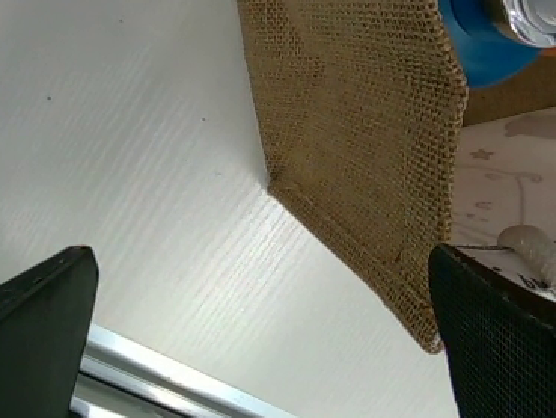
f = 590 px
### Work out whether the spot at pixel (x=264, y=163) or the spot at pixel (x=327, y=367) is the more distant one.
The spot at pixel (x=327, y=367).

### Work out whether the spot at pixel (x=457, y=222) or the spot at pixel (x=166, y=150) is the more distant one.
The spot at pixel (x=166, y=150).

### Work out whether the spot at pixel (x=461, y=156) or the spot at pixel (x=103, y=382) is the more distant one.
The spot at pixel (x=103, y=382).

